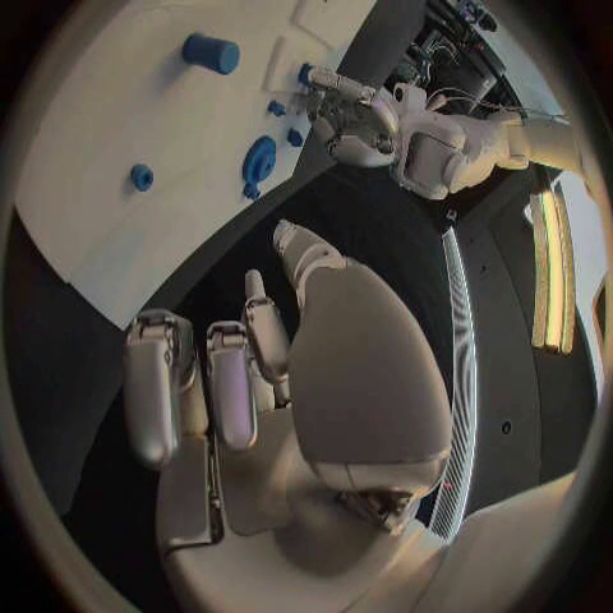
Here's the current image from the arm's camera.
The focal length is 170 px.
Input: Would you say point 379,176 or point 167,221 is farther from the camera?
Output: point 379,176
Input: What is the direct line distance between point 439,245 and point 231,240?
Output: 2.189 m
Input: Along the viewing direction, how far away is point 359,183?
Output: 1.266 m
